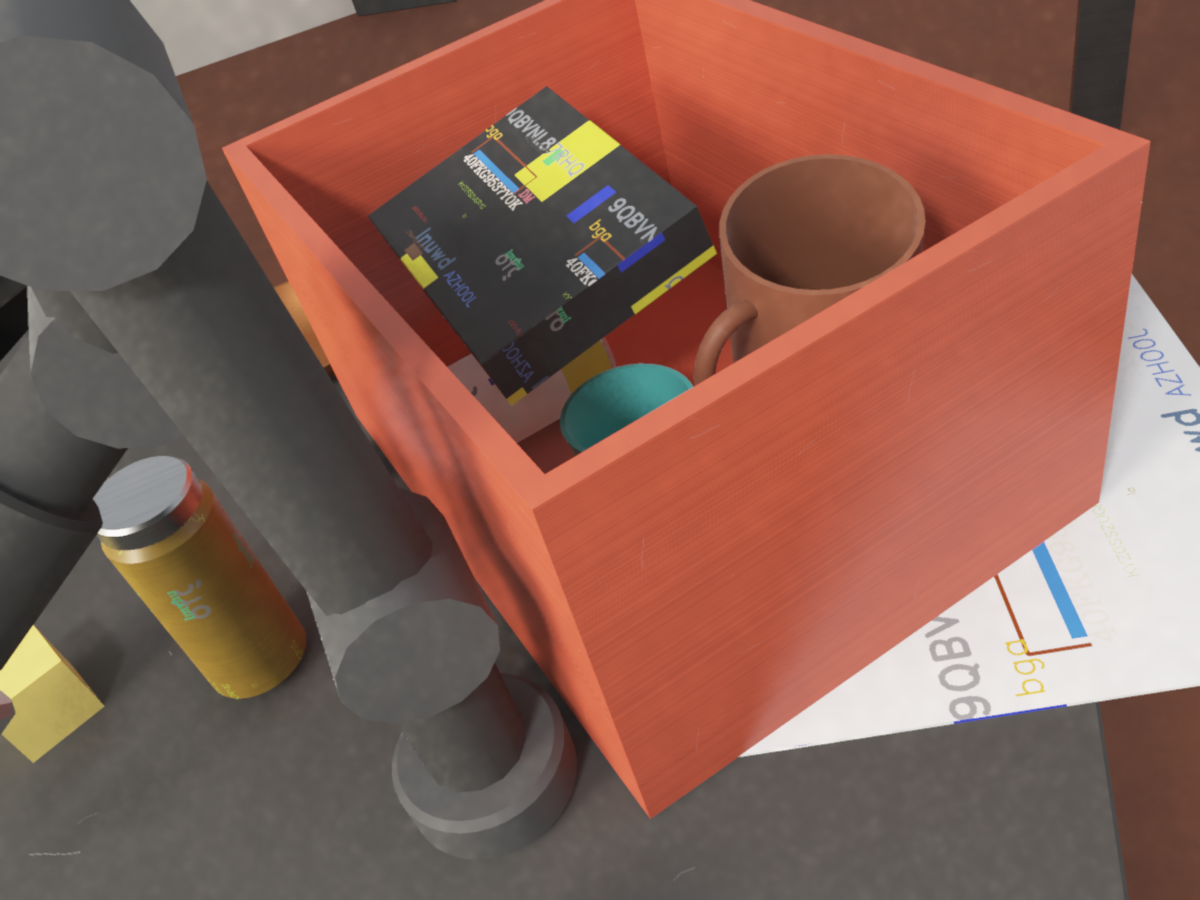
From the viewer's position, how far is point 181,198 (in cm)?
28.6

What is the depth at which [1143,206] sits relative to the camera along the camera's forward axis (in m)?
1.912

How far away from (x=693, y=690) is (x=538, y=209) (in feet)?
0.926

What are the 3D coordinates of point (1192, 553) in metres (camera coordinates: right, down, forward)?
(0.305, 0.053, 0.555)

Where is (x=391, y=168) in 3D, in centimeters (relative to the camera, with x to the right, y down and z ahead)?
(-13.5, -18.2, 69.6)

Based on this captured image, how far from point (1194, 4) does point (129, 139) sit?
8.903ft

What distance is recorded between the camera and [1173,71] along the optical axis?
7.245ft

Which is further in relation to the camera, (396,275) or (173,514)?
(396,275)

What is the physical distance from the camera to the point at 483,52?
688mm

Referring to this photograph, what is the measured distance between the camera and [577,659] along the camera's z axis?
0.455 meters

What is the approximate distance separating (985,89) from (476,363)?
1.115 ft

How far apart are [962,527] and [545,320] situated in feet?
0.760

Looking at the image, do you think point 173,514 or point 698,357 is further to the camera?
point 173,514

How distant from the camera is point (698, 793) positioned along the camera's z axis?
1.710 ft

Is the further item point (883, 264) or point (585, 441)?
point (585, 441)

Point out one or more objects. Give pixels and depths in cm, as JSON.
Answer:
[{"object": "box", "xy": [541, 240], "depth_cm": 58.6}]

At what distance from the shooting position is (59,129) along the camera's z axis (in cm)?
26.4

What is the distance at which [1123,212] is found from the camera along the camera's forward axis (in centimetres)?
45.9
